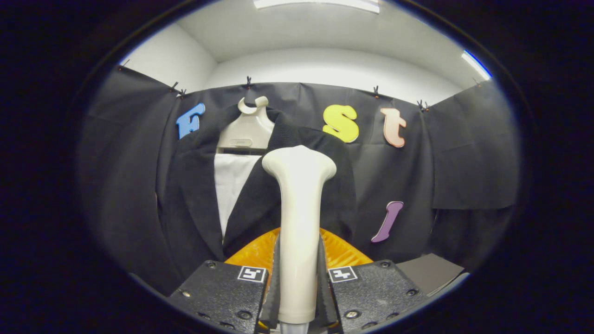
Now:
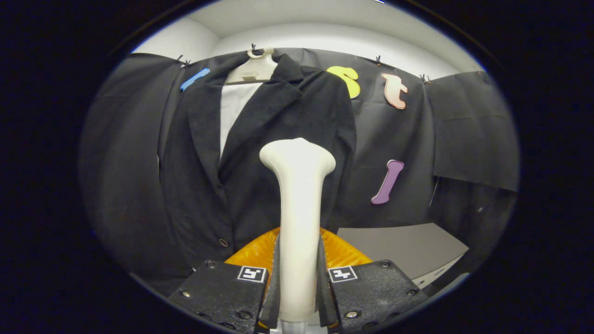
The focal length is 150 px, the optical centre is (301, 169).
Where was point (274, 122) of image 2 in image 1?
[275, 211]
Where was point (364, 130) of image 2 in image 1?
[364, 176]
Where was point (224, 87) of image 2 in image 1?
[217, 156]
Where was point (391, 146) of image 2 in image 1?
[391, 187]
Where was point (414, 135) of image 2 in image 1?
[413, 172]
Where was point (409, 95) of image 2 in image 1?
[408, 129]
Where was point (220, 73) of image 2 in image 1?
[210, 135]
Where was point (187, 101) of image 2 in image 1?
[179, 169]
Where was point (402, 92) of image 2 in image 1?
[400, 127]
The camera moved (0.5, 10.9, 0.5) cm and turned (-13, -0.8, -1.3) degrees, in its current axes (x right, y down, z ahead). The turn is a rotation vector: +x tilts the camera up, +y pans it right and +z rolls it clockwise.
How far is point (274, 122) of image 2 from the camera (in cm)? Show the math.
In image 1: (275, 211)
Lens distortion: too large to triangulate
Depth ≈ 22.7 cm
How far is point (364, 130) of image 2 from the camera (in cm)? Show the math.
In image 1: (364, 176)
Lens distortion: too large to triangulate
Depth ≈ 68.6 cm
